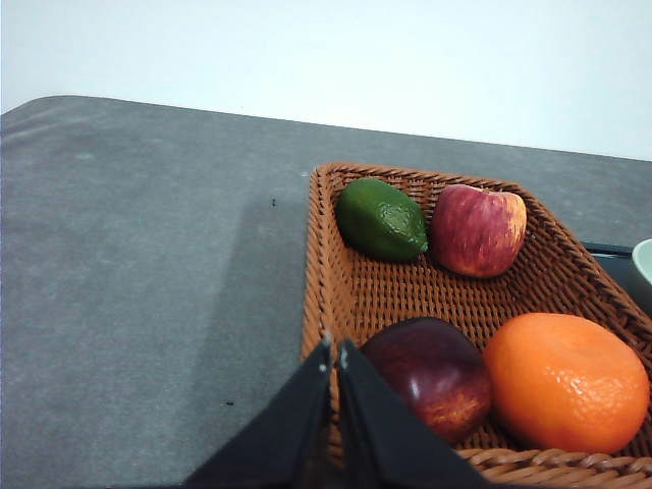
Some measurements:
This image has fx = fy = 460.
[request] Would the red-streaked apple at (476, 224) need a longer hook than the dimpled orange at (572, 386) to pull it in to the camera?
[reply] yes
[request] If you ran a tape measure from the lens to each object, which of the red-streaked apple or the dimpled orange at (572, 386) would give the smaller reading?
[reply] the dimpled orange
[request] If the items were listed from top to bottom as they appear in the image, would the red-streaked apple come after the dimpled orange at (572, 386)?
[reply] no
